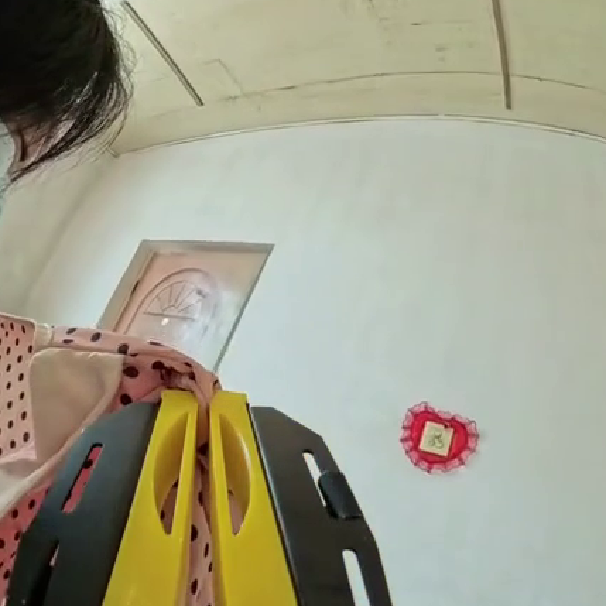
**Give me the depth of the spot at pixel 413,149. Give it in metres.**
About 2.11 m from the camera.

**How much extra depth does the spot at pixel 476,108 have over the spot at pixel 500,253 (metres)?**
It's 0.34 m deeper.

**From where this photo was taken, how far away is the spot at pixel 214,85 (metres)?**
Around 2.46 m.

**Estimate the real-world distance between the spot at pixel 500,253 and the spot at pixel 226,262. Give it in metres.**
It comes to 1.42 m.

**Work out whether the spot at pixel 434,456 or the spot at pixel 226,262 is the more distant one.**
It would be the spot at pixel 226,262.

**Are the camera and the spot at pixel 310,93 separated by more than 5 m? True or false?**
False

